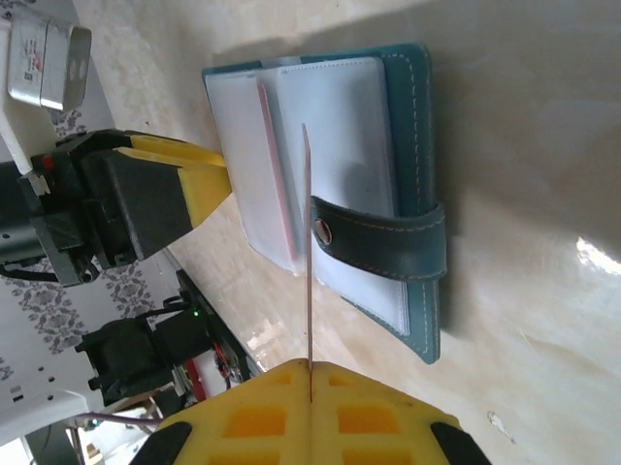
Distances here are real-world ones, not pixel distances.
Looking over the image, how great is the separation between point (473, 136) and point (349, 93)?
0.123 feet

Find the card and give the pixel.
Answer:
(310, 271)

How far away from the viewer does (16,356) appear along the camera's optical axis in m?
0.643

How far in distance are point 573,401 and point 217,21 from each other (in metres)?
0.216

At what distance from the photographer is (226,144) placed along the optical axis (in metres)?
0.203

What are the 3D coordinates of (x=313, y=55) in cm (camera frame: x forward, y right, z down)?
(13.7, 0.1, -6.5)

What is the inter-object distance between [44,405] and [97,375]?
0.051 m

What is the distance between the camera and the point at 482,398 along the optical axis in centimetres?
13.8

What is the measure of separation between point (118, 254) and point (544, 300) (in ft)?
0.675

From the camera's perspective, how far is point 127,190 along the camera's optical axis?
19.6cm

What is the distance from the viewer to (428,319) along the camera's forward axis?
5.03 inches

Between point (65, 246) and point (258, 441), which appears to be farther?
point (65, 246)

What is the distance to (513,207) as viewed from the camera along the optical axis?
100mm

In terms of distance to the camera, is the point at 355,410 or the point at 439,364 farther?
the point at 439,364

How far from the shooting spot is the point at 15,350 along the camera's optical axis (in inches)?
25.14

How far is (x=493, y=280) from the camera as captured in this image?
114 millimetres

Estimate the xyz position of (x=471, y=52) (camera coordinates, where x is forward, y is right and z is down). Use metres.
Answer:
(0.094, 0.040, -0.046)

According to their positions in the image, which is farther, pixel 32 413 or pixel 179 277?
pixel 179 277
